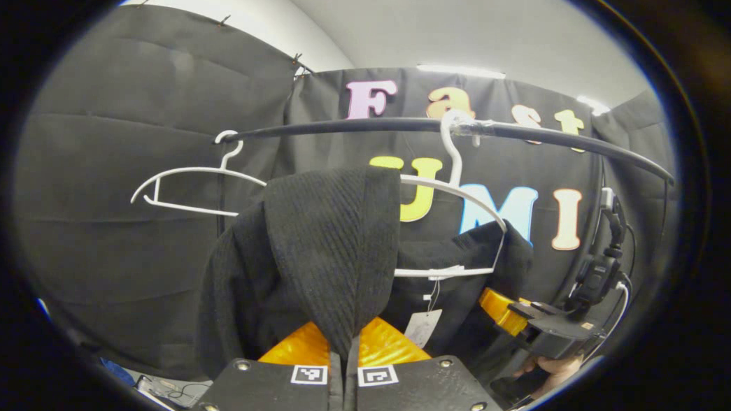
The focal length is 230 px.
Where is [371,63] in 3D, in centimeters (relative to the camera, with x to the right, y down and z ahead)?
(16.3, -248.5, 281.6)

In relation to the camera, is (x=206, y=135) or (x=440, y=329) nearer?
(x=440, y=329)

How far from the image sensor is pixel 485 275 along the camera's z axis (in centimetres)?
27.0

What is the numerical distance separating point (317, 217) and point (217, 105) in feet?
3.763

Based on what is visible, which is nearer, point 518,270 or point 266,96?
point 518,270

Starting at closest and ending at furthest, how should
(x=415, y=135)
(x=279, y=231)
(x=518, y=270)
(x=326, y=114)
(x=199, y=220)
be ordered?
(x=279, y=231) < (x=518, y=270) < (x=199, y=220) < (x=415, y=135) < (x=326, y=114)

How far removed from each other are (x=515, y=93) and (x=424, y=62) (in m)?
2.495

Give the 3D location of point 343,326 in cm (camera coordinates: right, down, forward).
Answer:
(-0.9, 6.4, 8.9)

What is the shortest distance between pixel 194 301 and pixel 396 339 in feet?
3.469

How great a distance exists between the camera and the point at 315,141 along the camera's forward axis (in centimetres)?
116.4

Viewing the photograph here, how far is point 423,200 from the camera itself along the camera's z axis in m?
0.948

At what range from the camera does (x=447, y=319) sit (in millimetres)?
282

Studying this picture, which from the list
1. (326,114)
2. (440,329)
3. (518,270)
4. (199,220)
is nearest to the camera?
(518,270)

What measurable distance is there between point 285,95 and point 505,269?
5.217 feet

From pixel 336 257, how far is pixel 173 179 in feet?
3.066

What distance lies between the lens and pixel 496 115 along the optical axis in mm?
793

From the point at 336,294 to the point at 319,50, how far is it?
2797 millimetres

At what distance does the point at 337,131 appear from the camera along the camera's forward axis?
1.018ft

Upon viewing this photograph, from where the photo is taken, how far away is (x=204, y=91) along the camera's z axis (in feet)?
2.396

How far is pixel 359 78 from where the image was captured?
1.195m

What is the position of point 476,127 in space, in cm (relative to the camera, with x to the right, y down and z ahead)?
(13.2, -10.1, 22.3)

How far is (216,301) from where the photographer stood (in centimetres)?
13.5

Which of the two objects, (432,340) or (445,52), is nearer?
(432,340)
